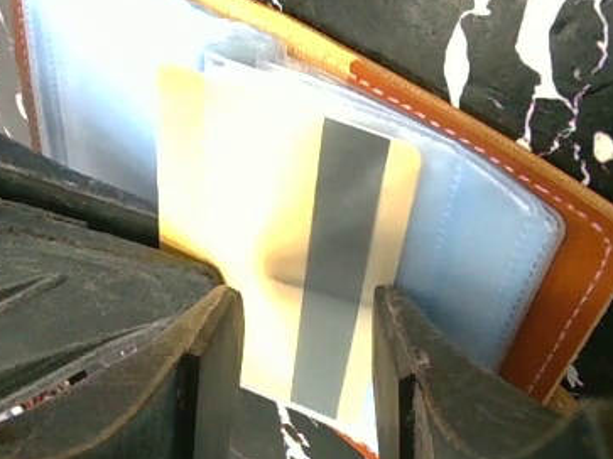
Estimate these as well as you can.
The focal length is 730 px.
The grey strip at (352, 149) — how wide is it in reality, in inches? Leave out the unit. 0.5
Could you estimate how far the grey strip at (352, 149) is from the camera, in inches? Leave out the unit. 5.2
